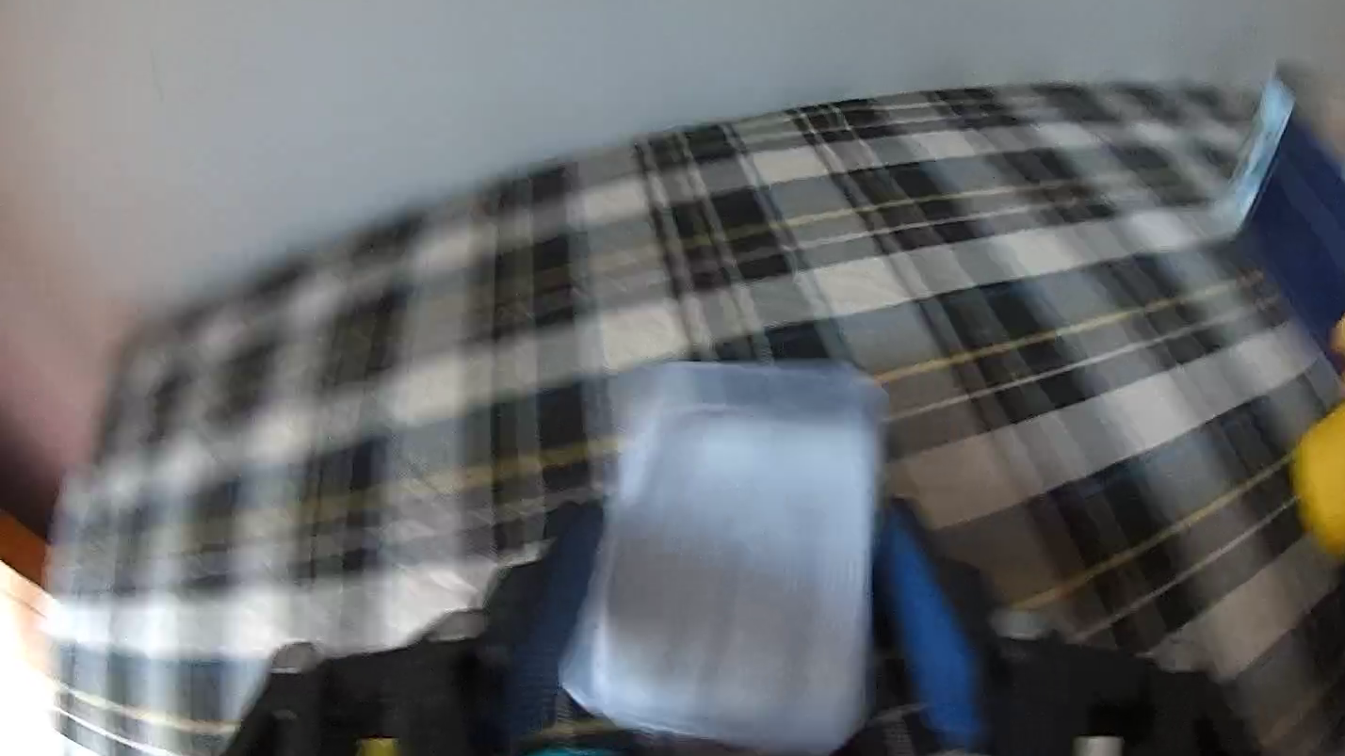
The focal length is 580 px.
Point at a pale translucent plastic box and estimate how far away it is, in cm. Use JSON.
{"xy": [745, 554], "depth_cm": 10.0}
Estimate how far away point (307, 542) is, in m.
0.134
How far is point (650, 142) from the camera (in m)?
0.238
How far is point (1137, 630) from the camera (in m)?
0.105
